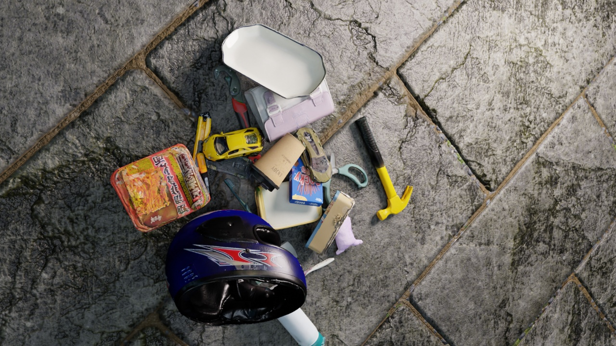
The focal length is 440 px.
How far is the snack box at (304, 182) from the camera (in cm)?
115.2
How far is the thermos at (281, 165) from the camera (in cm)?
109.5
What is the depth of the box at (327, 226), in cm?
117.6
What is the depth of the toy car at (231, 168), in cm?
111.9
